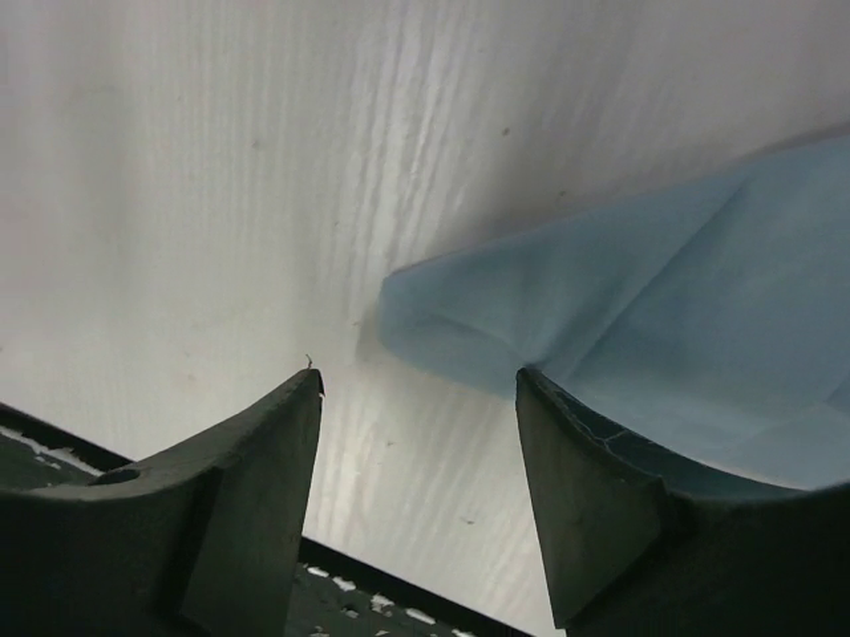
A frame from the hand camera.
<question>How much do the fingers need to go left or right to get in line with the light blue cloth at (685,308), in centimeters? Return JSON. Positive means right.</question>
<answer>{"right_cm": 6.8}</answer>
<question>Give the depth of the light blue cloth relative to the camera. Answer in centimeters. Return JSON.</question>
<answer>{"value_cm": 13.0}</answer>
